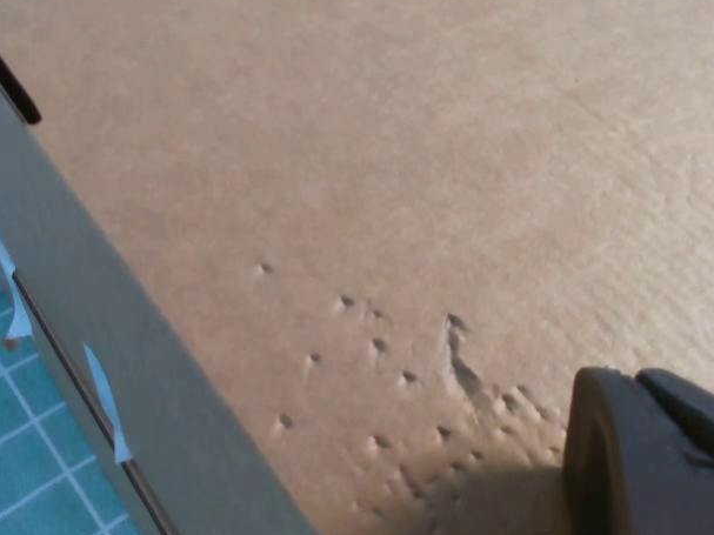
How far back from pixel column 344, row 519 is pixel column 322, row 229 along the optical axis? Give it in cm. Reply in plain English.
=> That's about 3.2 cm.
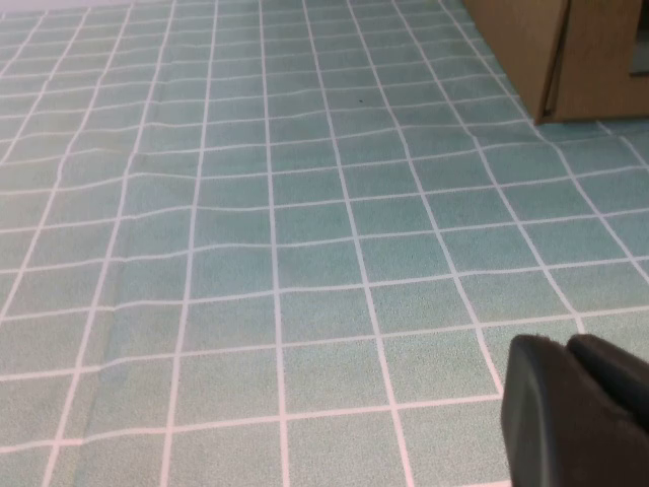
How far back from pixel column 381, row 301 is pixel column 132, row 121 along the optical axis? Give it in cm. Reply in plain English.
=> That's about 15.2 cm.
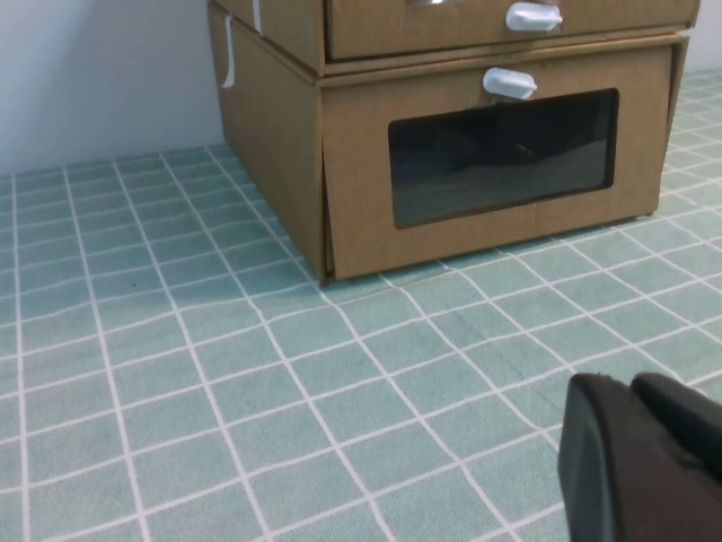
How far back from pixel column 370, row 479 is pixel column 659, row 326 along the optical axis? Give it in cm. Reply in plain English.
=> That's about 10.2 cm.
